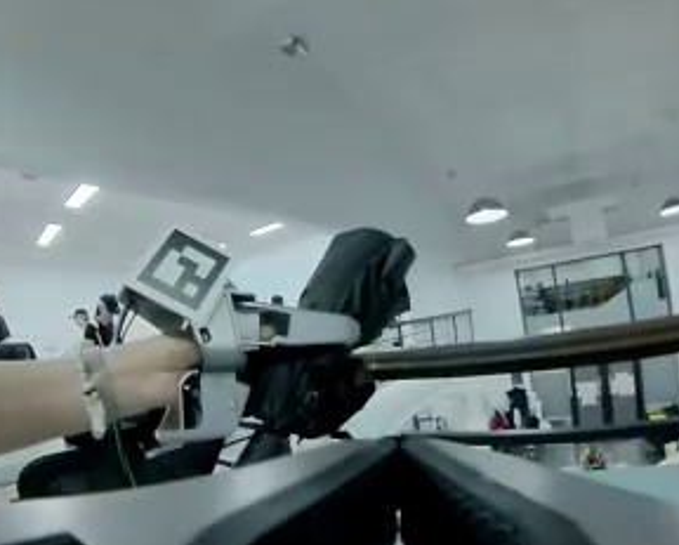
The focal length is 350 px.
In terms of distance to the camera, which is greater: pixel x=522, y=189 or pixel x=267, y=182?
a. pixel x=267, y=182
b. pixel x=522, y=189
b
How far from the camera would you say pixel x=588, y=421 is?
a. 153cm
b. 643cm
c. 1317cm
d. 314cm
b
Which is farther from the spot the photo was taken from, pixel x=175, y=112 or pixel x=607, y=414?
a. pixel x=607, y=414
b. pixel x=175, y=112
a
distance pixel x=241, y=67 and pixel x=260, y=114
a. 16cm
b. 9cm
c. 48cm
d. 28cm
c
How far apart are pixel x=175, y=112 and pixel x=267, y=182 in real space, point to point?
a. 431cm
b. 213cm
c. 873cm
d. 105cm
d
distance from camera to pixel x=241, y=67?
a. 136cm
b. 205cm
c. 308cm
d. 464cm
c
